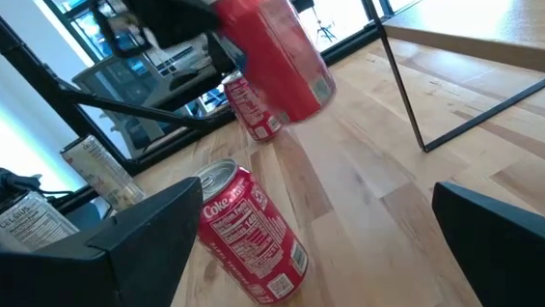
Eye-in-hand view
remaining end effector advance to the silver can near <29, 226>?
20.1 centimeters
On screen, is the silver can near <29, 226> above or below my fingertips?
below
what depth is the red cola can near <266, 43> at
23.6 centimeters
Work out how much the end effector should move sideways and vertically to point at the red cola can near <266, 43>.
left by 3.3 centimeters, up by 4.0 centimeters
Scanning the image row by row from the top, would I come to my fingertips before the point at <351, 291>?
yes
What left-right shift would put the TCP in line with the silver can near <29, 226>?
left by 31.5 centimeters
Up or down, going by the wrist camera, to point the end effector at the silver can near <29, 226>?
down
